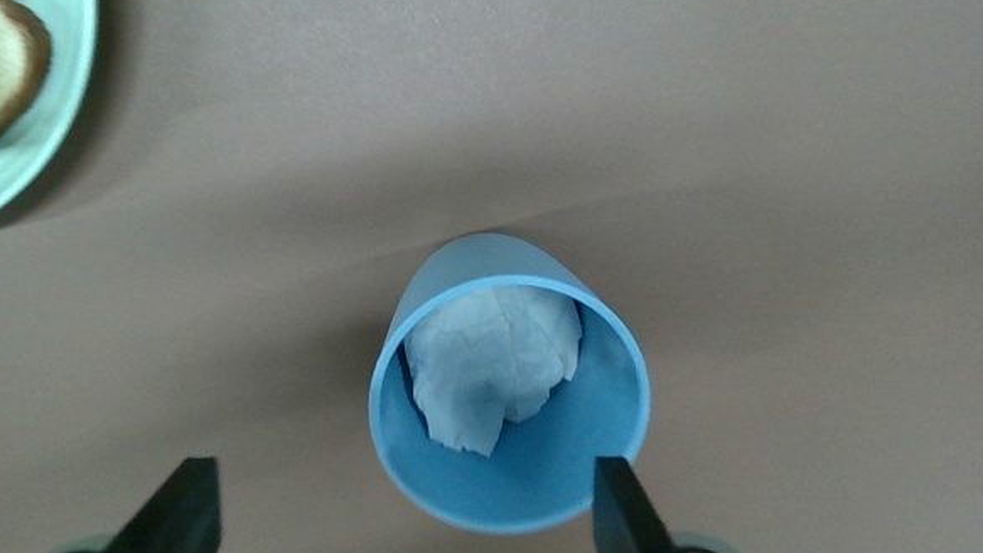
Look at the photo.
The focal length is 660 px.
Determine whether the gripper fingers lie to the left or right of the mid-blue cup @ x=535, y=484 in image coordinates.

left

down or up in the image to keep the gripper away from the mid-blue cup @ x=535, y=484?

up

